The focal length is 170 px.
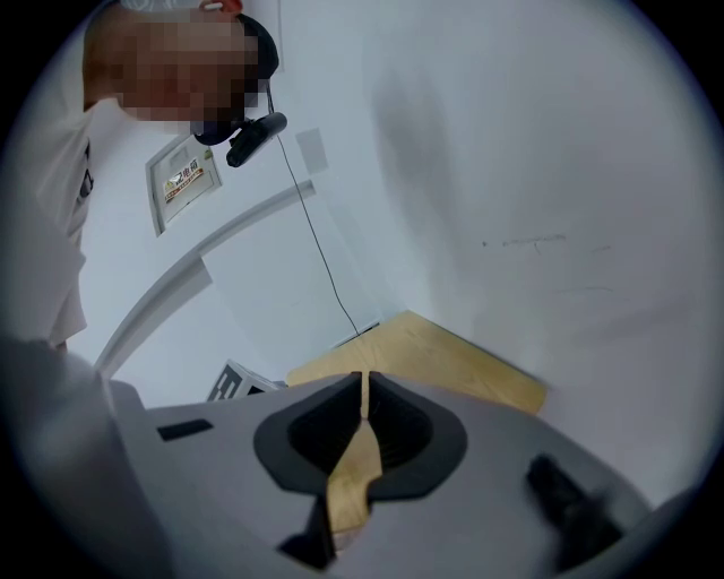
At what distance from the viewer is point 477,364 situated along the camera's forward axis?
349mm

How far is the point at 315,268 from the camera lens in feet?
2.692

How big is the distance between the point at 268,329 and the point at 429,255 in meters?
0.819

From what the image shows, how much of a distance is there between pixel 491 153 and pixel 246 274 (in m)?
0.945

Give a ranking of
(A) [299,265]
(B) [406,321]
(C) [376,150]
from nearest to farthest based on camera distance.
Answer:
(C) [376,150], (B) [406,321], (A) [299,265]

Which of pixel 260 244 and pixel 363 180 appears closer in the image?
pixel 363 180

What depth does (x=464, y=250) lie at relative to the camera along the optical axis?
0.305m

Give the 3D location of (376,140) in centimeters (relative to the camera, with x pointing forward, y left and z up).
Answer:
(35.0, -3.1, 37.5)

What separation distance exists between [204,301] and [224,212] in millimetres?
512

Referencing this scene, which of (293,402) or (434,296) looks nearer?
(293,402)

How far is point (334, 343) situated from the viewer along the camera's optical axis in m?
0.909

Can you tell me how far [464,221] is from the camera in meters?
0.269

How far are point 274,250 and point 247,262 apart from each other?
149 millimetres

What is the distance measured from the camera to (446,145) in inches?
8.27

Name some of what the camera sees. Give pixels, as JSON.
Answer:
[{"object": "white wall", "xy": [531, 170]}]

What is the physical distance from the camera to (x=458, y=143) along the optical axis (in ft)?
0.623

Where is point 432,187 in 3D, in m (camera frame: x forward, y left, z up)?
(0.292, -0.135, 0.200)

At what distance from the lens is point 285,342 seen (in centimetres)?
83.8
